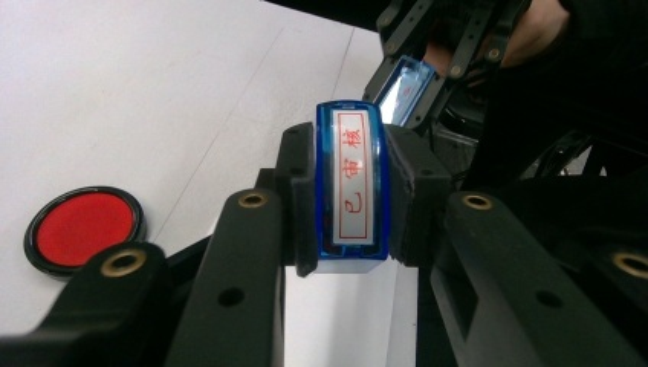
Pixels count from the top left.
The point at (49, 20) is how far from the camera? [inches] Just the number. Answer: 14.2
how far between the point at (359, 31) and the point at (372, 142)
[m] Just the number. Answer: 0.433
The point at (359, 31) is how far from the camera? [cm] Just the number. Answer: 48.0
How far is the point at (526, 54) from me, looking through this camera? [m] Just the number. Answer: 0.246
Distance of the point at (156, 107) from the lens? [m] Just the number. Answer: 0.316
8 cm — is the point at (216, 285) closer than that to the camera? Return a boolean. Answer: true
